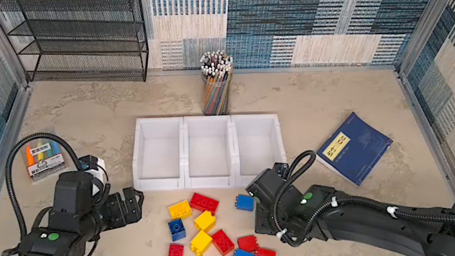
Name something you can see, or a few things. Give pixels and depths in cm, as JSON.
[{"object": "red brick", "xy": [220, 240], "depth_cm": 88.4}, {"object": "dark blue brick", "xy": [177, 227], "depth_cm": 87.5}, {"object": "yellow brick", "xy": [202, 241], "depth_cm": 87.1}, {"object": "yellow brick", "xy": [182, 211], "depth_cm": 93.2}, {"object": "cup of coloured pencils", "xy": [217, 66], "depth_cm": 98.1}, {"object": "black wire shelf rack", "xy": [65, 21], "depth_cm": 112.2}]
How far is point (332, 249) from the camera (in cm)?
88.6
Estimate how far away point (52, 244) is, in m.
0.588
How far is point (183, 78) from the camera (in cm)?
122.3
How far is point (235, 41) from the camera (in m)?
1.190
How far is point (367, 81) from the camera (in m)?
1.212
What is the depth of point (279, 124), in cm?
100.6
